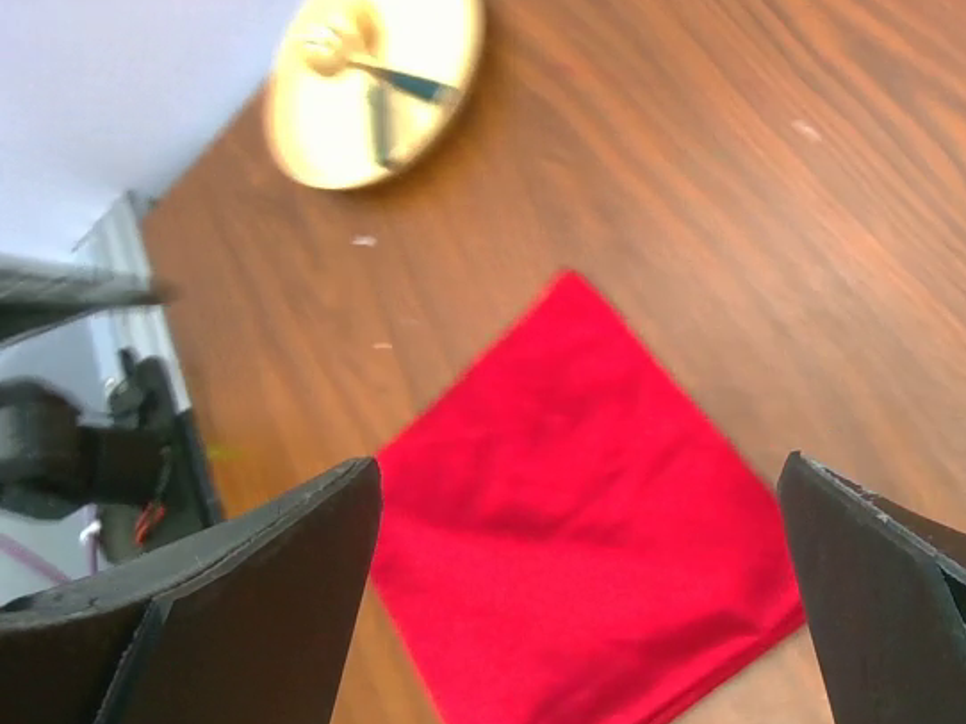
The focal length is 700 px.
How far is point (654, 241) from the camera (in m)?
0.408
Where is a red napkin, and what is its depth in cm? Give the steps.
Position in the image: (583, 567)
Edge pixels: (444, 398), (676, 716)
Span in pixels = sqrt((676 - 444)**2 + (716 - 398)**2) = 394 px
Actual span ~ 23.6 cm
Depth = focal length * actual span / span in pixels = 700 * 23.6 / 394 = 41.9 cm
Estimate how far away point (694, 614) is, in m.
0.356
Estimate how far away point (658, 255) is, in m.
0.406
